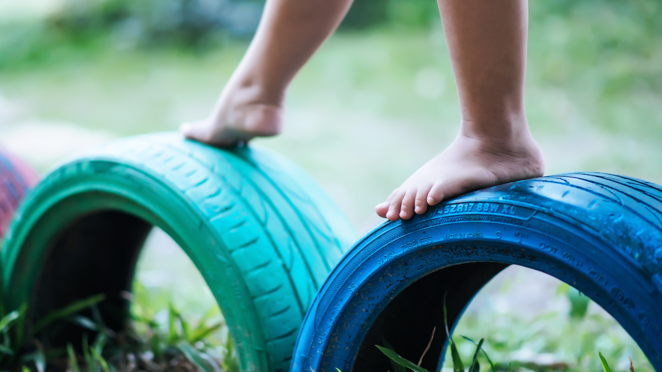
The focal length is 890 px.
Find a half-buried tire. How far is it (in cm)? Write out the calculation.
Pixel: (206, 218)
Opposite edges: (18, 216), (337, 259)
Apparent span = √((337 - 18)² + (259 - 216)²) = 322 px
True span ≈ 42.0 cm
Distance from the camera = focal length × true span / apparent span = 890 × 42.0 / 322 = 116.1 cm
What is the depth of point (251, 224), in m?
1.094
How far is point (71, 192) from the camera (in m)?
1.219
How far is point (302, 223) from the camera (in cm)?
113.7
